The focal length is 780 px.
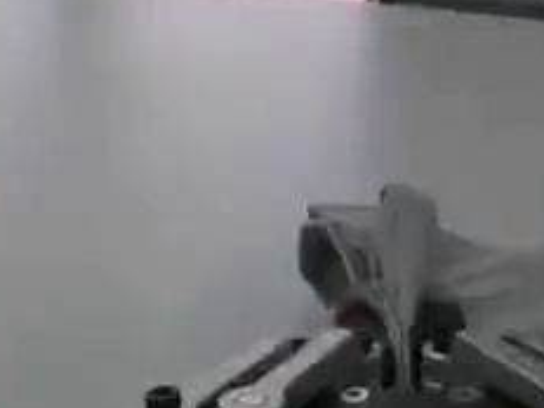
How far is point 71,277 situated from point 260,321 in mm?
61

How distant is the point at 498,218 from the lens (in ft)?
0.96

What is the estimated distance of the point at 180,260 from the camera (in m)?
0.26

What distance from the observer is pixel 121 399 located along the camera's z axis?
202 millimetres

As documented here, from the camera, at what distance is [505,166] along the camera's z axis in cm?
33.7

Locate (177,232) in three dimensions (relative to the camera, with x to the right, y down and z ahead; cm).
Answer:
(-3.1, 0.9, 27.5)

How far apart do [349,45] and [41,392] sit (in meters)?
0.34

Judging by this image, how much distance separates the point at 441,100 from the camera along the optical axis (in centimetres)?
41.1

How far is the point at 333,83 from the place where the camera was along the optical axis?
16.72 inches

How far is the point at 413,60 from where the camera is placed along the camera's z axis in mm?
469

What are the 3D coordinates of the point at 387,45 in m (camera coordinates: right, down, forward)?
(0.076, -0.104, 0.498)

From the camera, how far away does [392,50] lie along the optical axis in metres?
0.49

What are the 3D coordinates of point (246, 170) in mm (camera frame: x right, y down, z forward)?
(-10, -14, 322)

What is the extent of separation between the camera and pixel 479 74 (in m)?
0.45

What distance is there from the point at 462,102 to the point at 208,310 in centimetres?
22.9

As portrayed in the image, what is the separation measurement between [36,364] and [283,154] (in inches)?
6.11
